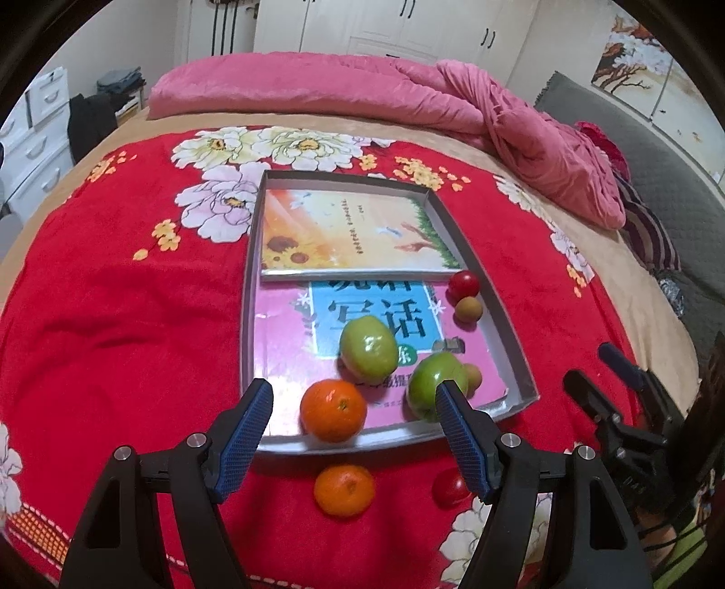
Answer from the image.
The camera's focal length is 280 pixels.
Is the distance from the camera to the red tomato @ (463, 284) smaller than the distance from the camera to the pink quilt @ (363, 91)? Reply YES or NO. YES
Find the distance between the point at (575, 217) and the camera. (Unit: inches) 22.7
Is the point at (416, 417) in excess of 4 in from the lens? Reply YES or NO. YES
distance from camera to the point at (132, 328), in inches? 7.2
what depth is the point at (311, 462) at
(Unit: inches) 6.5
what depth is the point at (231, 325) at
(Unit: inches) 8.2
